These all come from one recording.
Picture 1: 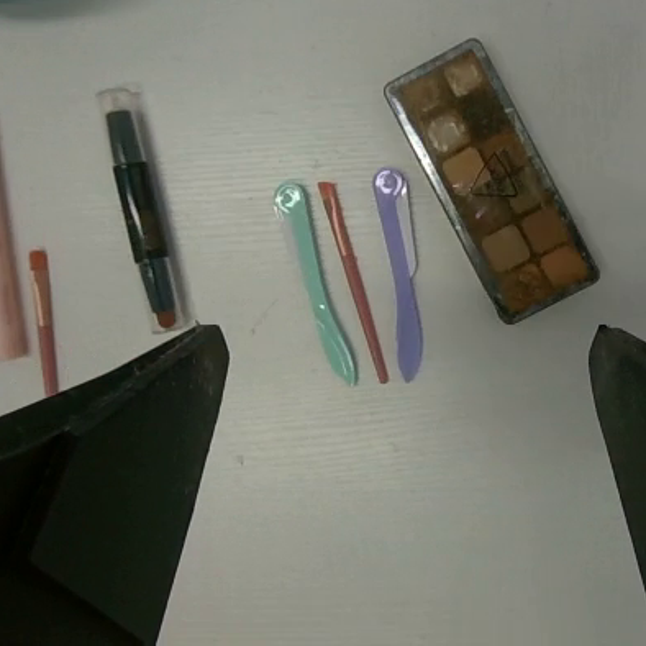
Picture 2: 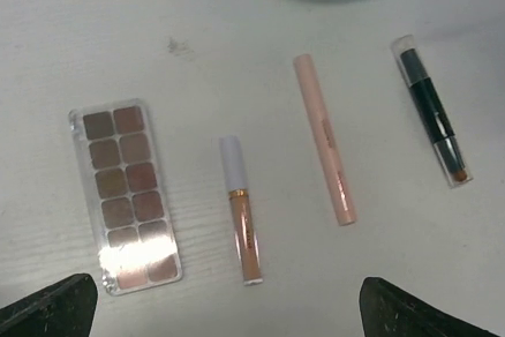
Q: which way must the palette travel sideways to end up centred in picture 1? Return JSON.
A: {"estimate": "left"}
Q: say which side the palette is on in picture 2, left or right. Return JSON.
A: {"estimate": "left"}
